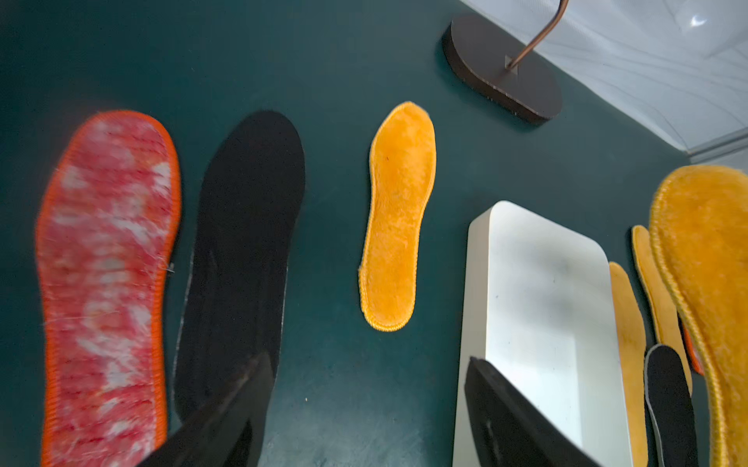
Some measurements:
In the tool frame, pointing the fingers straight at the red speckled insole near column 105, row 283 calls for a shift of 174 mm left and 20 mm down.
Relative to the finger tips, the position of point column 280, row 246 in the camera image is higher.
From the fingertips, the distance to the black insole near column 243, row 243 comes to 157 mm.
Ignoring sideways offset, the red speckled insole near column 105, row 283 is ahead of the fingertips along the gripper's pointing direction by 75 mm.
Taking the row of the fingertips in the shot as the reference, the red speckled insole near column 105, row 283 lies above it.
